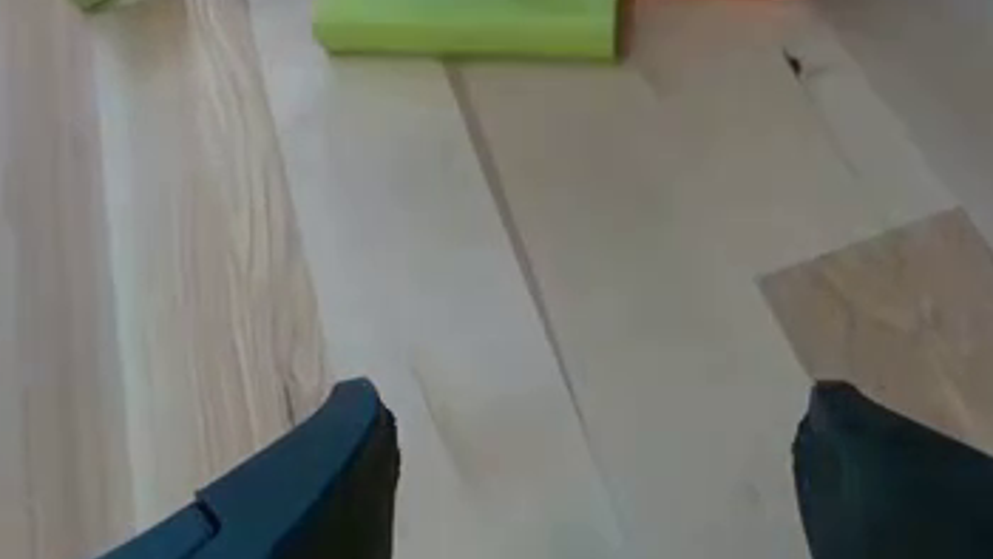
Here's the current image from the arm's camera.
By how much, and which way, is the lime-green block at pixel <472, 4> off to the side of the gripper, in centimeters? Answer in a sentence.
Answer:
Measured left/right from the fingertips, the lime-green block at pixel <472, 4> sits 1.9 centimeters left.
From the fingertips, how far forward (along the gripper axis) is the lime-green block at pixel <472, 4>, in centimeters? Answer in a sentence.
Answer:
Looking down the gripper's axis, the fingertips are behind the lime-green block at pixel <472, 4> by 13.3 centimeters.
